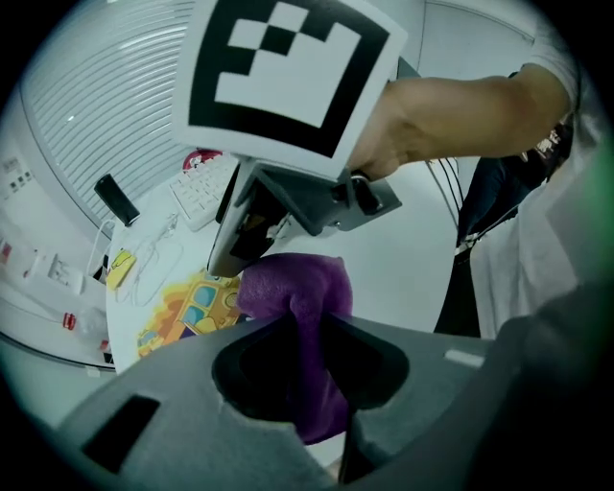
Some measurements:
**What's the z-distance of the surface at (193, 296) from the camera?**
That's 13.0 cm.

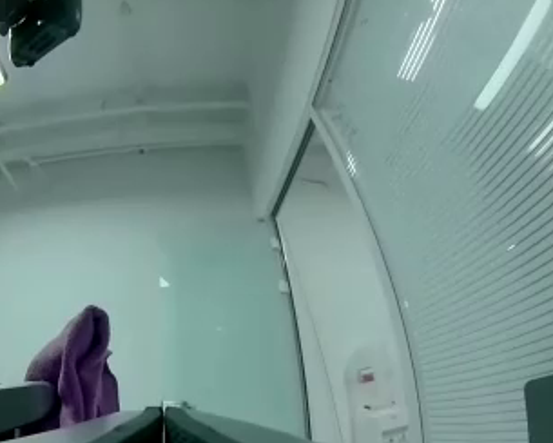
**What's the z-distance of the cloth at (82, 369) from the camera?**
That's 11.7 cm.

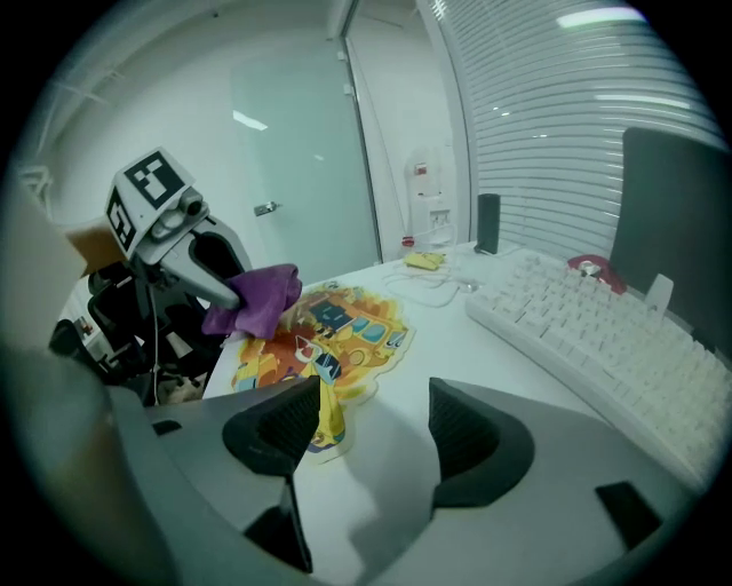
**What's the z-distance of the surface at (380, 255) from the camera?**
That's 150.2 cm.

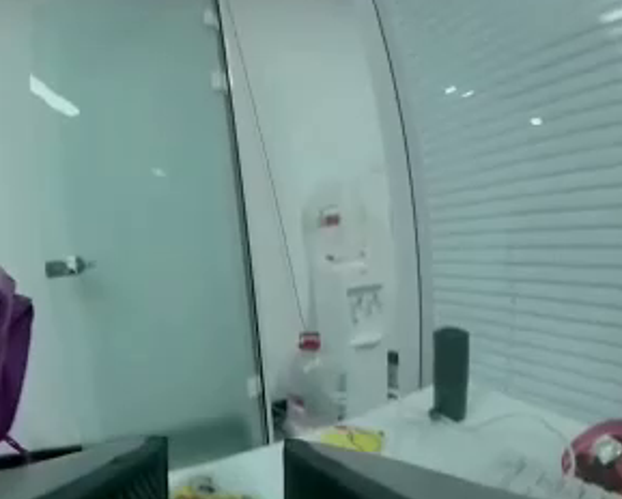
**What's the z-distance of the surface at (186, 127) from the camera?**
That's 133.1 cm.

